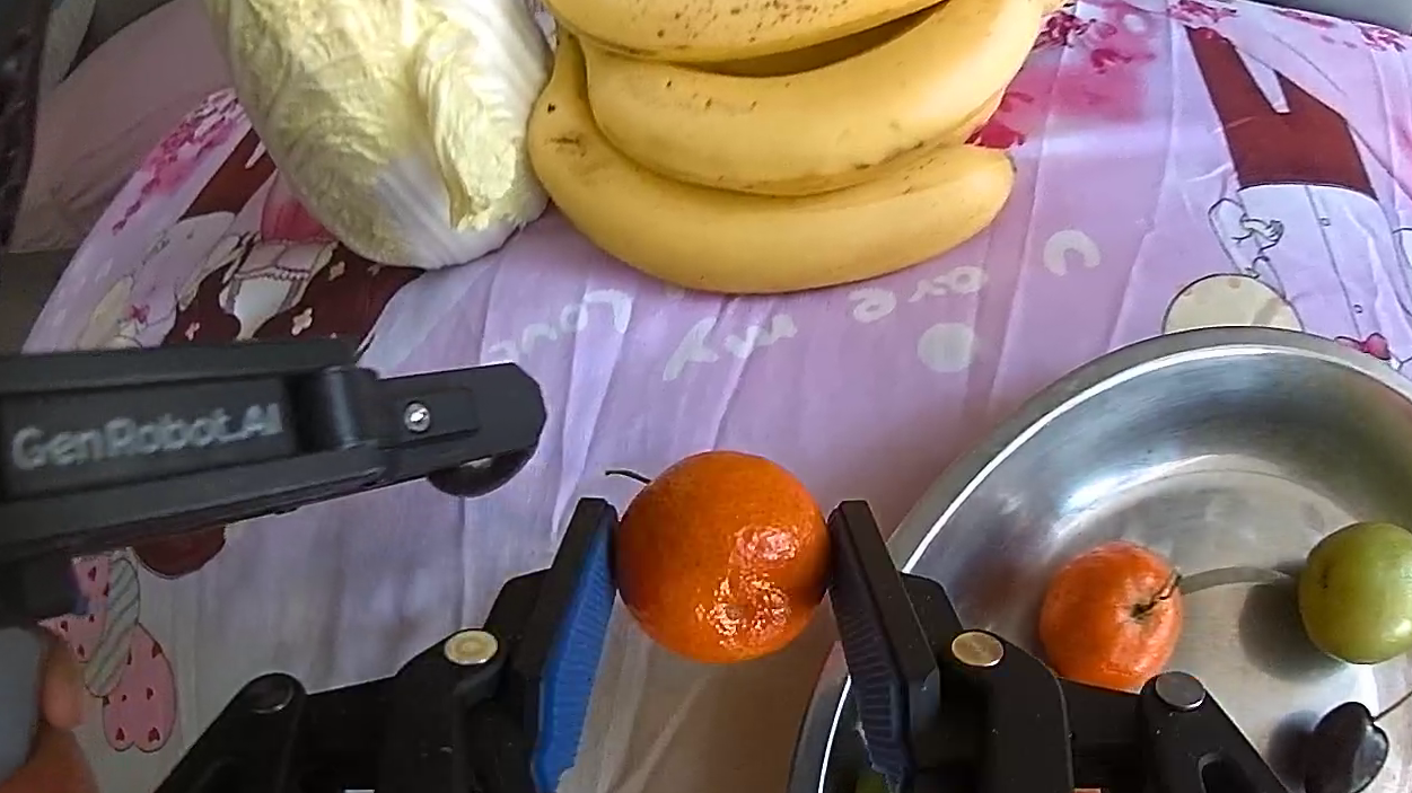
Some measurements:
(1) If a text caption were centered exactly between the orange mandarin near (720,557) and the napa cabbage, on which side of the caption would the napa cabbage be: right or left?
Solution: left
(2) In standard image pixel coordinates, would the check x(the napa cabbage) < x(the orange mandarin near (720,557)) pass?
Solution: yes
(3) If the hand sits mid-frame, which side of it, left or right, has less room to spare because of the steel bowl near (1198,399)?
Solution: right
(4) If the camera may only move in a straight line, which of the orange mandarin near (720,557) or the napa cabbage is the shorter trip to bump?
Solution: the orange mandarin
